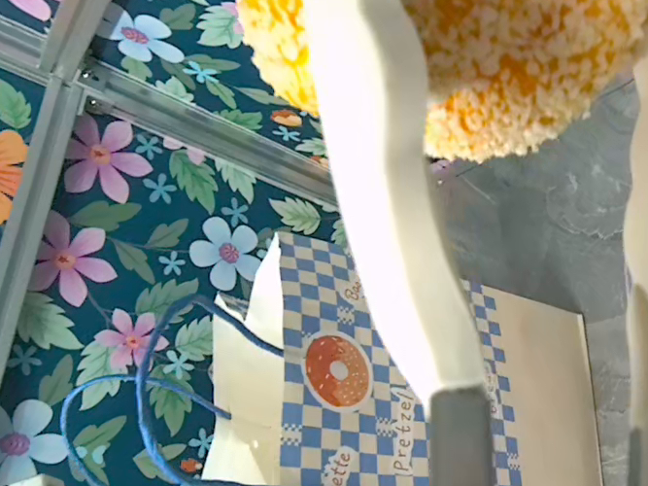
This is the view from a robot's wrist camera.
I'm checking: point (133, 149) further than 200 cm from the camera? No.
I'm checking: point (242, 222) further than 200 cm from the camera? No.
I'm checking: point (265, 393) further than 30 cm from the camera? Yes.
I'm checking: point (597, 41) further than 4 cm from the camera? Yes.
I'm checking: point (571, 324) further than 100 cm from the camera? No.
